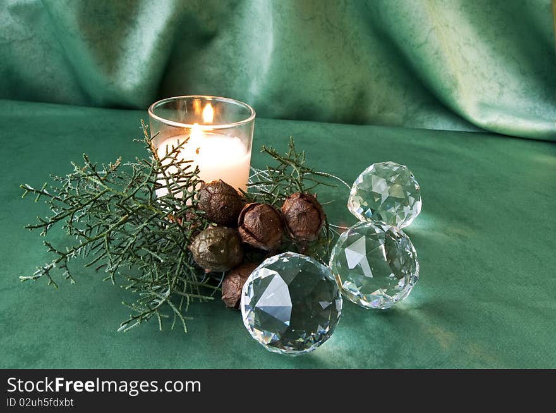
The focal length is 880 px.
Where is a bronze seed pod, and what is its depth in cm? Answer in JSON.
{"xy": [217, 249], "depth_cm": 44.4}
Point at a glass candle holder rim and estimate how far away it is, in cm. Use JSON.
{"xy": [203, 97], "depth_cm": 57.8}
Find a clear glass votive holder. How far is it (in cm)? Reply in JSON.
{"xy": [206, 136], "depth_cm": 51.6}
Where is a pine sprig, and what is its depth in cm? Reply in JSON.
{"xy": [153, 224], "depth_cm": 47.4}
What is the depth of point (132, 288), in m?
0.485
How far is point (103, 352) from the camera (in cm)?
44.5
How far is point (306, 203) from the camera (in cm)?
46.8
